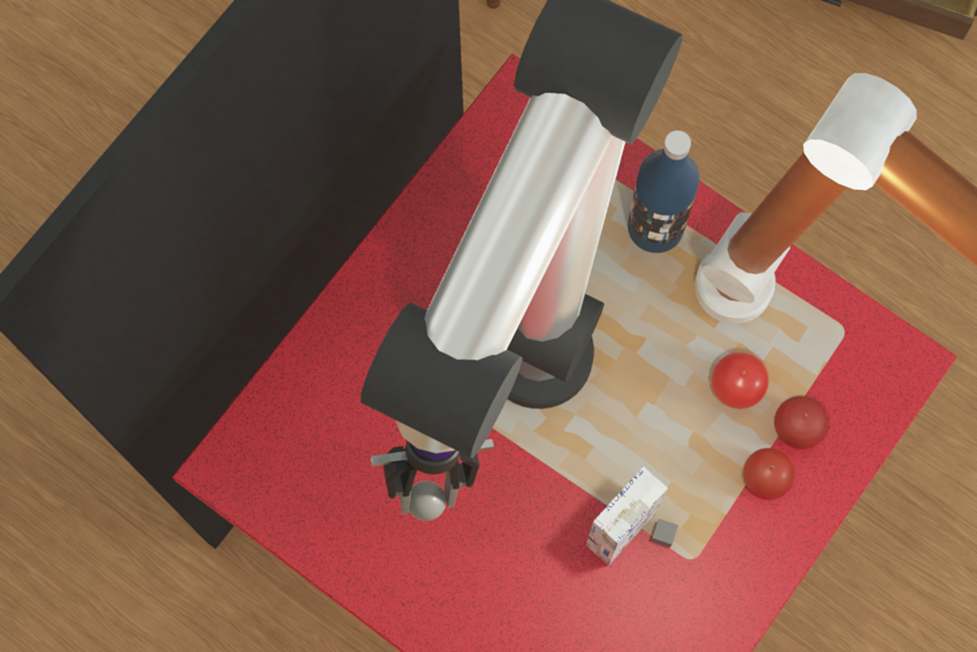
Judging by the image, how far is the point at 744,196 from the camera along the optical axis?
11.217 ft

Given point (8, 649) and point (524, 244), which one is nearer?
point (524, 244)

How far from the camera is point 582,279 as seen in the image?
2011 millimetres

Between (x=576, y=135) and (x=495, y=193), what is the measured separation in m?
0.092

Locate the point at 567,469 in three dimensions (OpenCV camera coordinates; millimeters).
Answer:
(101, 185, 2323)

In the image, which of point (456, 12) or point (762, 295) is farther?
point (456, 12)

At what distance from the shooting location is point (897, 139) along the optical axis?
1.758 metres

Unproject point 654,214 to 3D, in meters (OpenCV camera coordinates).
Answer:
(0.207, -0.140, 2.261)

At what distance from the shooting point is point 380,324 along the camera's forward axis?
7.801 feet

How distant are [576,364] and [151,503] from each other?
128.6cm

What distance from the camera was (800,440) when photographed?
228.2 centimetres

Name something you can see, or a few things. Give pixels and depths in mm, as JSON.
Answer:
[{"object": "box", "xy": [626, 515], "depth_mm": 2127}, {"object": "cube", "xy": [664, 533], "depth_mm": 2274}]

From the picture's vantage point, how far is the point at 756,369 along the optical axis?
7.520ft

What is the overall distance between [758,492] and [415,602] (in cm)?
45.3

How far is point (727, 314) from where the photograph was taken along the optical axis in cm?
234.4

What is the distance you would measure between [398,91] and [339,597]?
0.701 metres

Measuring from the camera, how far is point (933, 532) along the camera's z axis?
3244mm

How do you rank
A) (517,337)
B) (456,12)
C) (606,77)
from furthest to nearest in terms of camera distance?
(456,12), (517,337), (606,77)
